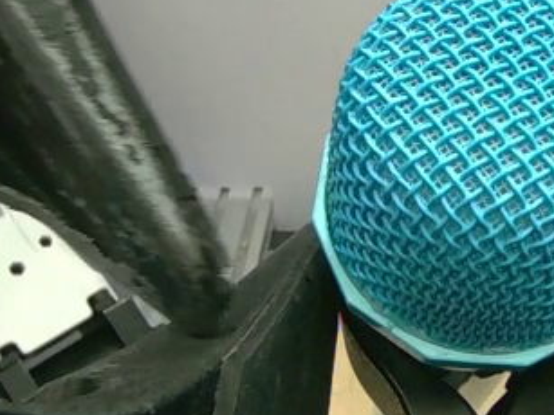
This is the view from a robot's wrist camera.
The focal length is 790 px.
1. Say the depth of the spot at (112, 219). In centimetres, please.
9.2 cm
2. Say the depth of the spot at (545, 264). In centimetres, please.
9.0 cm
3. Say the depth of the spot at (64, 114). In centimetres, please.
8.7 cm
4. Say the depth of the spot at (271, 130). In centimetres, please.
68.8 cm
